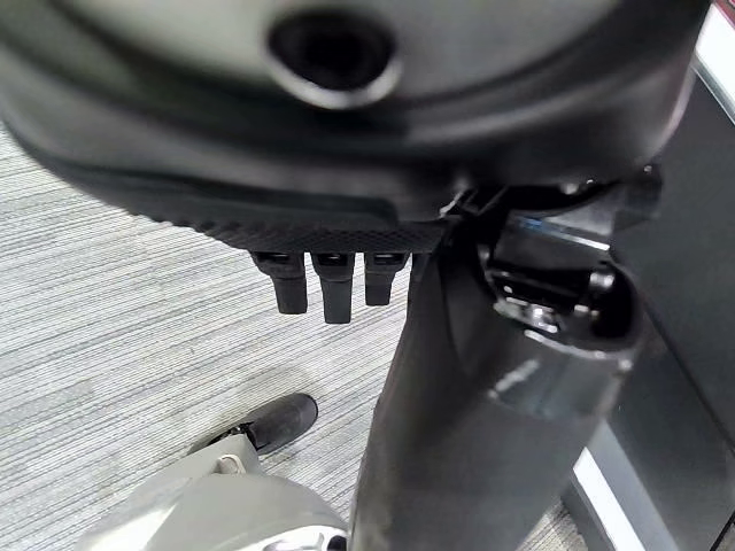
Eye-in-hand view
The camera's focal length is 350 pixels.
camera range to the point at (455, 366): 7.2 centimetres.
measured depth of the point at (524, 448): 7.1 centimetres.
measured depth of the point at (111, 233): 53.7 centimetres.
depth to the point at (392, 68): 4.7 centimetres.
